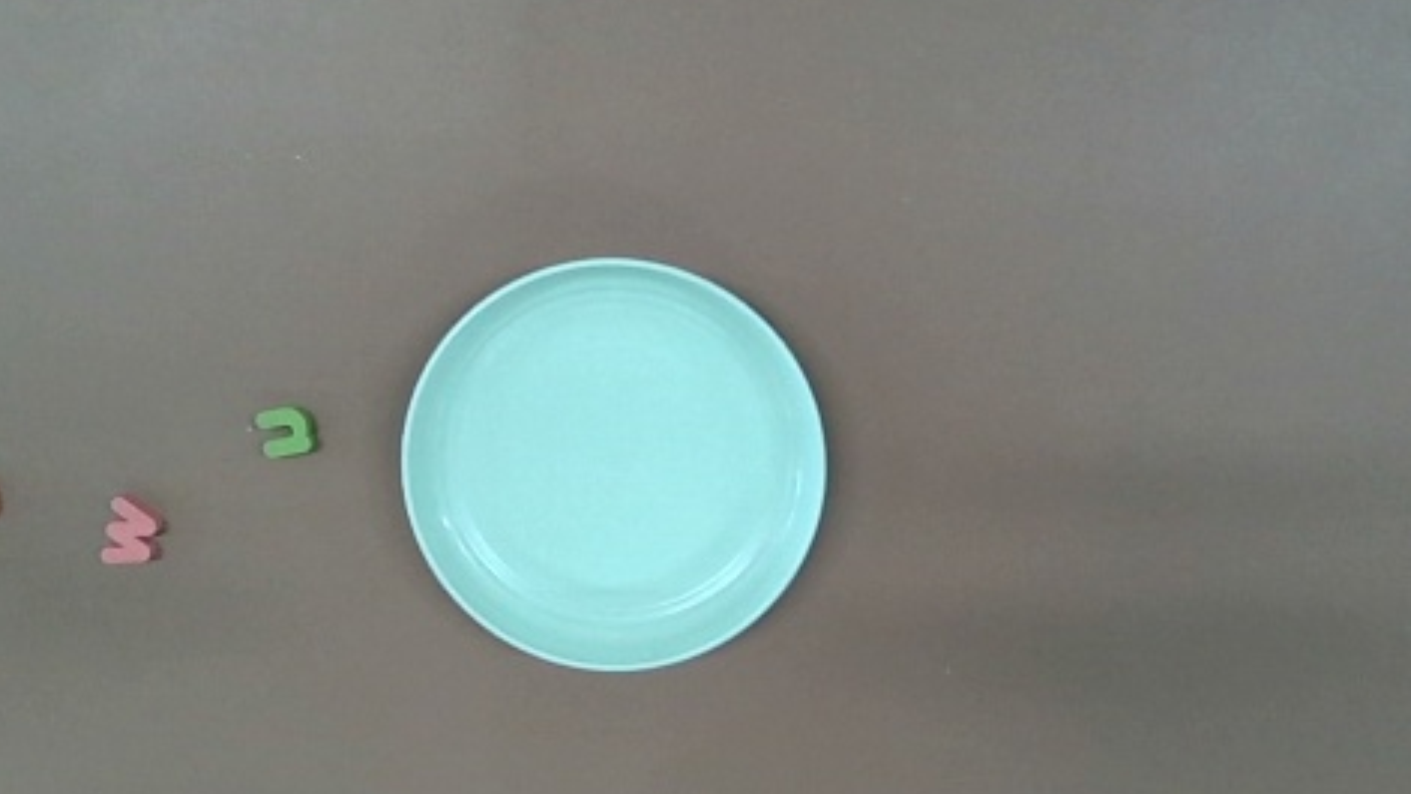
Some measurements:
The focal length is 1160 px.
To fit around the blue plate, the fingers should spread 20 centimeters.
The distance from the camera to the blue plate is 56 centimeters.
